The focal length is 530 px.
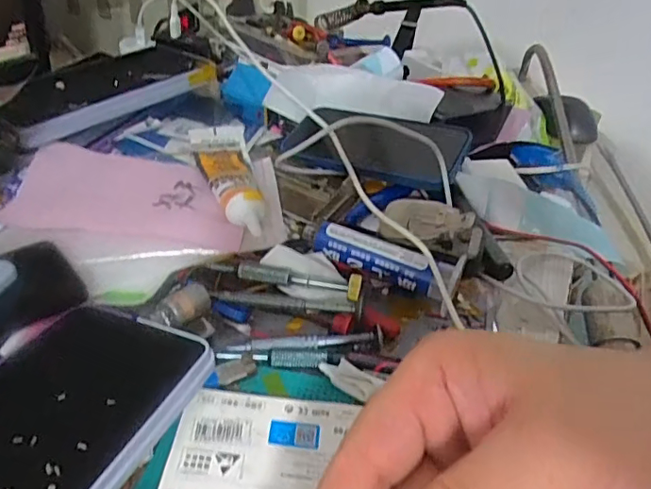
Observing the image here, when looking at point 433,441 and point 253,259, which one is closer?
point 433,441

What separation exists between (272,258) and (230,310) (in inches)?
1.79

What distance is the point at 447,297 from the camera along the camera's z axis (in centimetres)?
34.0

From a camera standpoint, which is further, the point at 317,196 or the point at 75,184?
the point at 317,196

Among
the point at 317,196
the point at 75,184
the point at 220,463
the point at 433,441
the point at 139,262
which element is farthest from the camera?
the point at 317,196

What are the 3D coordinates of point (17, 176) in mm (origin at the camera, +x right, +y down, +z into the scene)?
(-224, -50, 385)

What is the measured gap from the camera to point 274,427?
27.0 cm

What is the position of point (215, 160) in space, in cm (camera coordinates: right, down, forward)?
(-9.0, -6.8, 43.3)

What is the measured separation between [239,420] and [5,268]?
16.8 centimetres

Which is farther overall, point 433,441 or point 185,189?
point 185,189

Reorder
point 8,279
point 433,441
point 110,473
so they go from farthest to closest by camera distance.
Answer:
point 8,279
point 110,473
point 433,441

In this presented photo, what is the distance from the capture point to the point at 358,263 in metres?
0.370

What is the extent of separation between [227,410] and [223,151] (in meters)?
0.241

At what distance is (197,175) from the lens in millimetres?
410

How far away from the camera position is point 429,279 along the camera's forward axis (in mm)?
355

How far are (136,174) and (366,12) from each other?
1.481 ft

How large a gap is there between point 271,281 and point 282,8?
53.5 centimetres

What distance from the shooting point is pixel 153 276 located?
338 millimetres

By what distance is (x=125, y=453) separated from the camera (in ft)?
0.756

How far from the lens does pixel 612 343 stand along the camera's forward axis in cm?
40.9

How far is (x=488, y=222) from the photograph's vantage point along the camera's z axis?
45.1 centimetres

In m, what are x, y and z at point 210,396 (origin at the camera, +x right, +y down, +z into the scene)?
(-0.060, 0.080, 0.279)

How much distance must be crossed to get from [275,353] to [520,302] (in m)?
0.188
